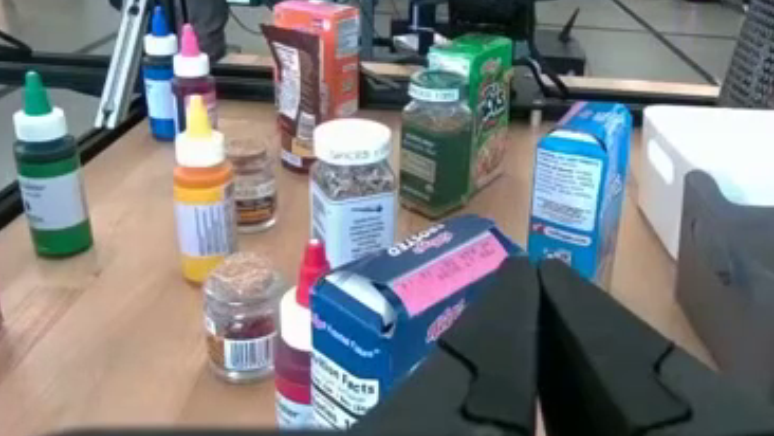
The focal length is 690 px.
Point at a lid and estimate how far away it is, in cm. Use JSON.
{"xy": [354, 140], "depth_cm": 39.0}
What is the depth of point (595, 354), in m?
0.074
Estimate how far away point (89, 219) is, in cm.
50.0
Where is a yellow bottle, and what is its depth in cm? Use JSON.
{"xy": [204, 176], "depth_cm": 40.4}
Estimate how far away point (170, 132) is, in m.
0.638
